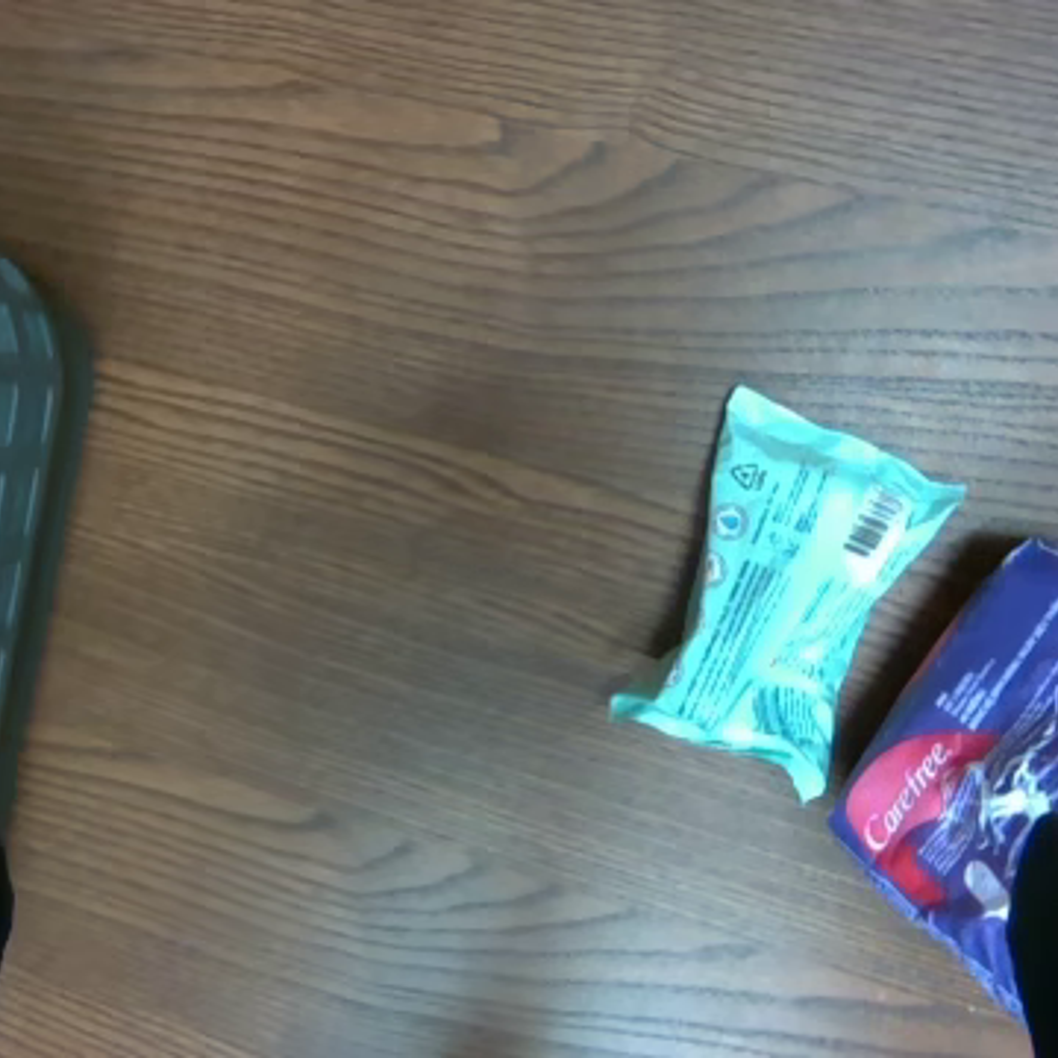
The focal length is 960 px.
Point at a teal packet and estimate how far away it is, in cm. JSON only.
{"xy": [830, 512], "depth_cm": 32.7}
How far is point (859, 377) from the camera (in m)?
0.344
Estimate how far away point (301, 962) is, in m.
0.412
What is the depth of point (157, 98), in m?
0.379
